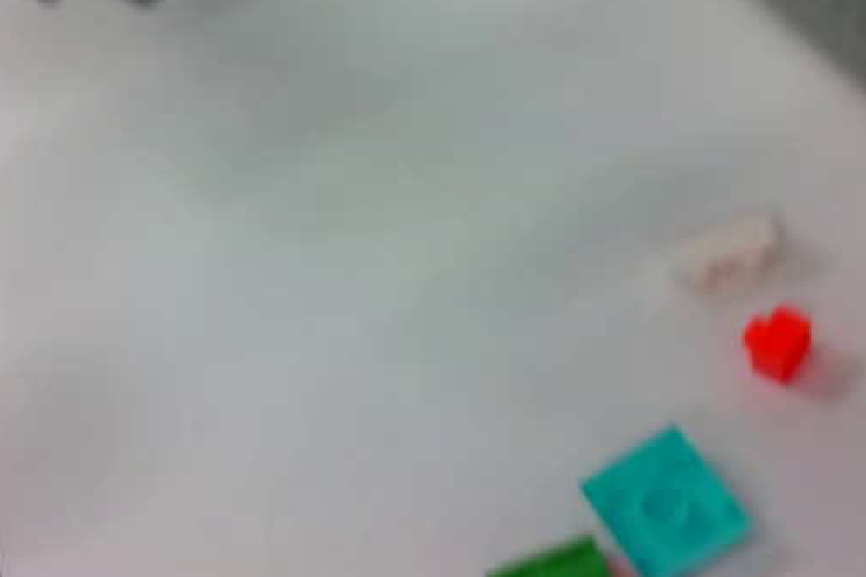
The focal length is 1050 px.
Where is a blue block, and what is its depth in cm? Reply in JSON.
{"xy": [667, 510], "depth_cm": 28.6}
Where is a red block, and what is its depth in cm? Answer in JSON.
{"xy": [780, 340], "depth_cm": 29.3}
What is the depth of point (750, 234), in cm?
32.0
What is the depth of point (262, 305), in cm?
37.1
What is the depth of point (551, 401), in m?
0.319
